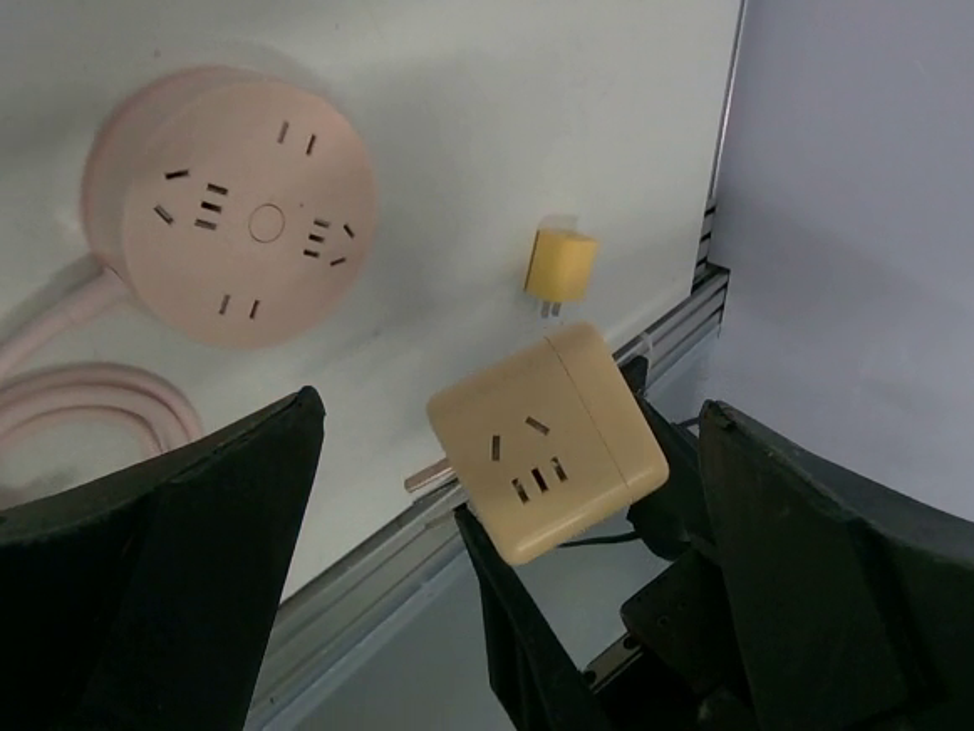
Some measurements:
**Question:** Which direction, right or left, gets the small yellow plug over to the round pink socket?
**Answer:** left

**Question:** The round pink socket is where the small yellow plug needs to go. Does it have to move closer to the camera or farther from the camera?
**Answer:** closer

